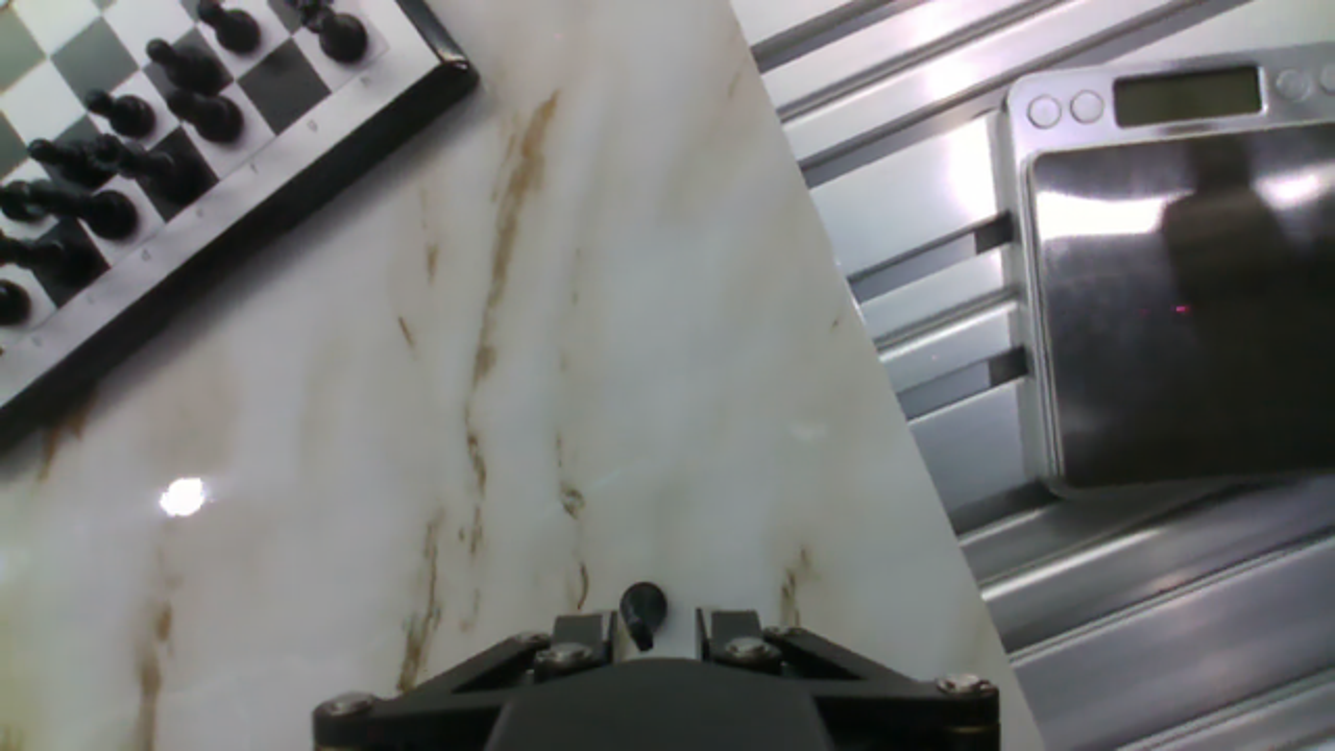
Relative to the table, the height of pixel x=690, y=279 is 0 cm.
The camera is 30 cm above the table.
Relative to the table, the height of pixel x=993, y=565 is 0 cm.
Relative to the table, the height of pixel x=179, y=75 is 2 cm.
